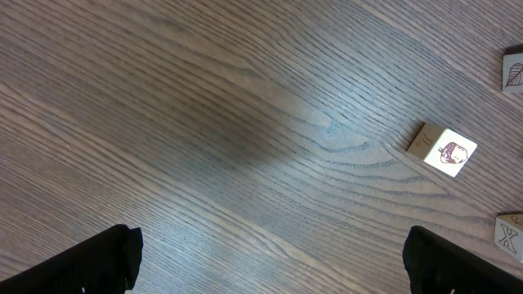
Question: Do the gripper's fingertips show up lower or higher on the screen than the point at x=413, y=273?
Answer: Higher.

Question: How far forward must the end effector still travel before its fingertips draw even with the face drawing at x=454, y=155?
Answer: Approximately 0.112 m.

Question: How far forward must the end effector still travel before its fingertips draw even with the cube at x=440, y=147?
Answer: Approximately 0.115 m.

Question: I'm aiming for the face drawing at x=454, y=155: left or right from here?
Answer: Right.

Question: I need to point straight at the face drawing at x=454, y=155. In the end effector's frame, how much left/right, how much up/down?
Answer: Right 0.151 m and down 0.024 m.

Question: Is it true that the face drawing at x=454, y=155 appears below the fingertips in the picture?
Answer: No.

